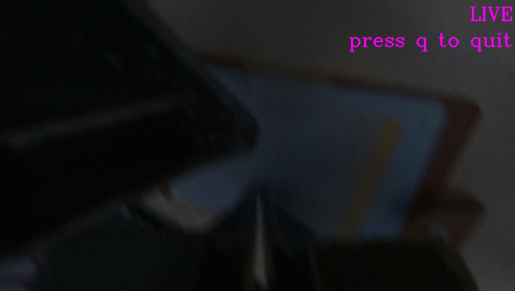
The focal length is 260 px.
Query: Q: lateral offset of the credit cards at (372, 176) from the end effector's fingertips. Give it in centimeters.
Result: 5.5 centimeters to the right.
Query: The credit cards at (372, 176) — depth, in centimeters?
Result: ~12.6 centimeters.
